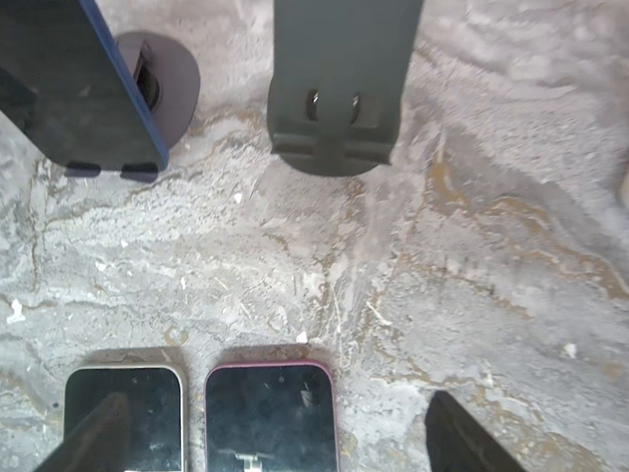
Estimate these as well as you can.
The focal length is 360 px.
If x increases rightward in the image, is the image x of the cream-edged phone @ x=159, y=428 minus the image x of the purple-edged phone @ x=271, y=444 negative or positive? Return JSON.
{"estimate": "negative"}
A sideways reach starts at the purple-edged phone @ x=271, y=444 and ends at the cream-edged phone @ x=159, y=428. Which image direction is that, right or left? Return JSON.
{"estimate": "left"}
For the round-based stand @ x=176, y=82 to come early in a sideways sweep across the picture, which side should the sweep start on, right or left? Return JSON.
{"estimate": "left"}
